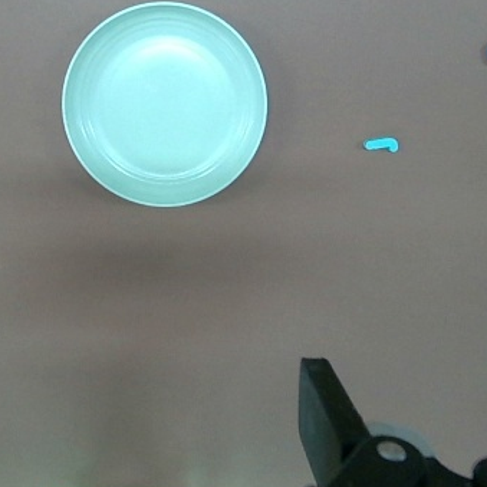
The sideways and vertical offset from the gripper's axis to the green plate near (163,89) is 0 centimetres right and 10 centimetres up.
